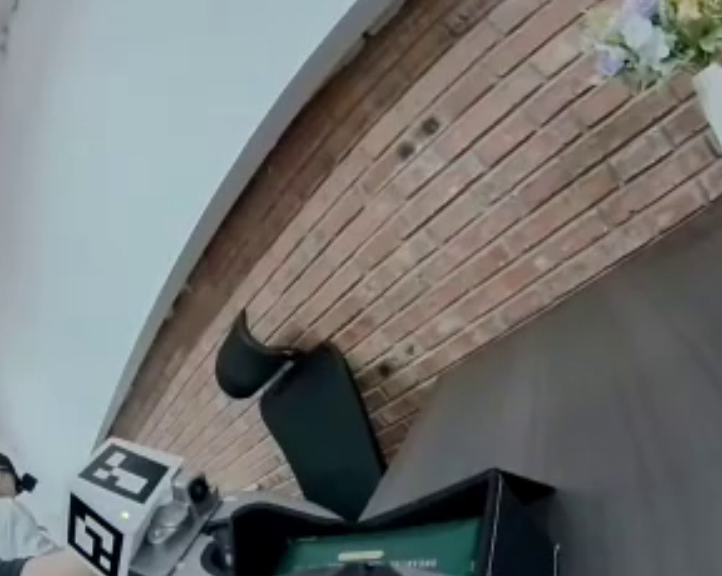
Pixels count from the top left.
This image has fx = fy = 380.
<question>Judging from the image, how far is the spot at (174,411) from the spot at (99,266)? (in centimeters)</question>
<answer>Estimated: 64.3 cm.</answer>
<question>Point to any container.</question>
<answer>(517,519)</answer>
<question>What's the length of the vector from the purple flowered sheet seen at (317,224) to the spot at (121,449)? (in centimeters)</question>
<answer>I'd need a view that shows the purple flowered sheet, and this one doesn't.</answer>
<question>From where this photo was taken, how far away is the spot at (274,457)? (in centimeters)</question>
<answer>About 121.6 cm.</answer>
